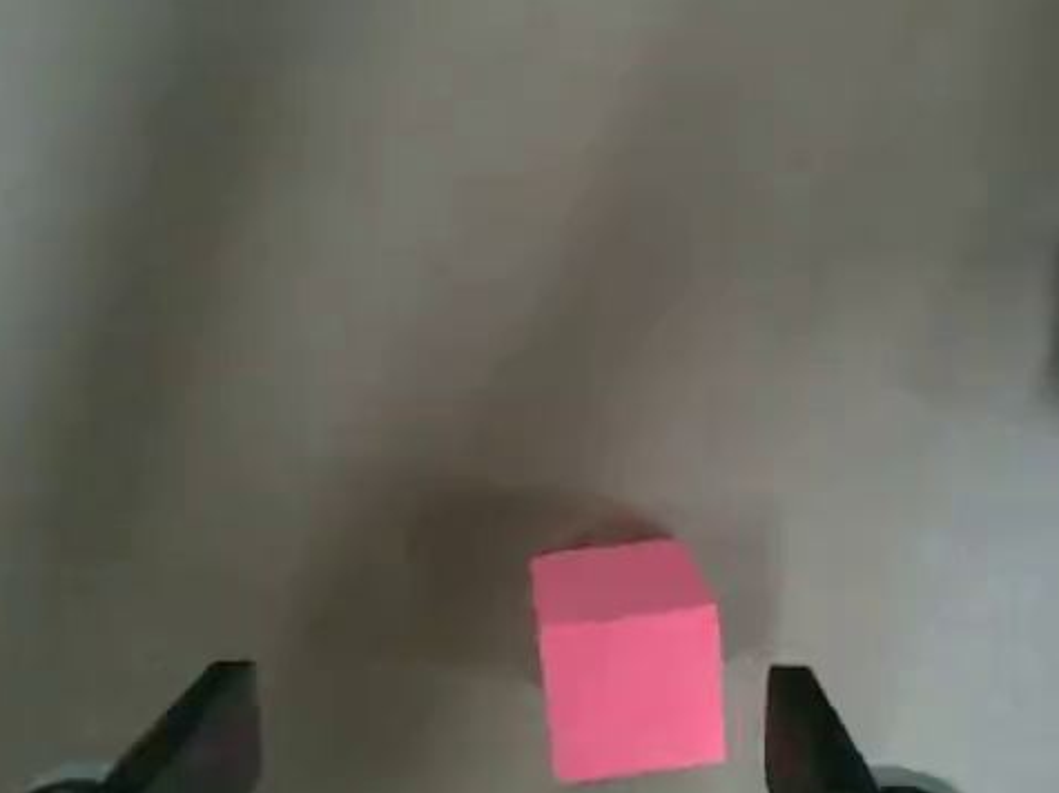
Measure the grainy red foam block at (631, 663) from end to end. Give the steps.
Actual span: about 8.1 cm
Opposite edges: (619, 546), (644, 772)
Span in pixels = sqrt((644 - 619)^2 + (772 - 546)^2) = 227 px
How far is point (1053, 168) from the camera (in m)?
0.329
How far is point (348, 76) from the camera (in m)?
0.297
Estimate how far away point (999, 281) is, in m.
0.336
